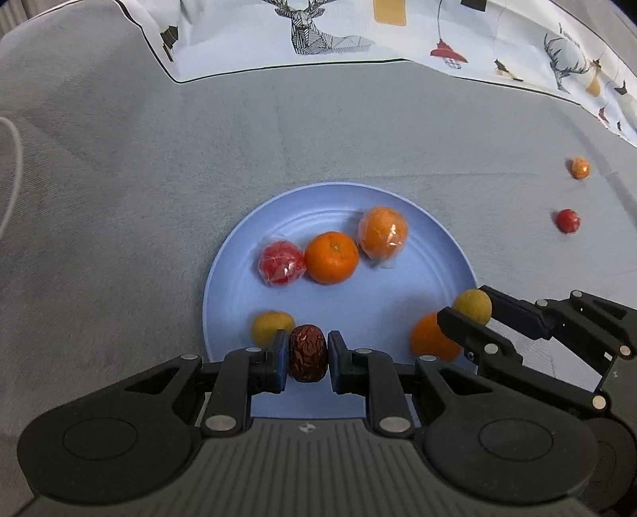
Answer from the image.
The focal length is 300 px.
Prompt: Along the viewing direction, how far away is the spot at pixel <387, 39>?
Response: 0.364 m

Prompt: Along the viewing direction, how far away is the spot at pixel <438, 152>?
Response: 0.282 m

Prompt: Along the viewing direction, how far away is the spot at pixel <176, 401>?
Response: 0.067 m

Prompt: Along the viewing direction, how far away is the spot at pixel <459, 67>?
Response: 0.371 m

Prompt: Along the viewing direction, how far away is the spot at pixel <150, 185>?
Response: 0.218 m

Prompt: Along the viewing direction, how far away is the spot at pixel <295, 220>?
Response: 0.218 m

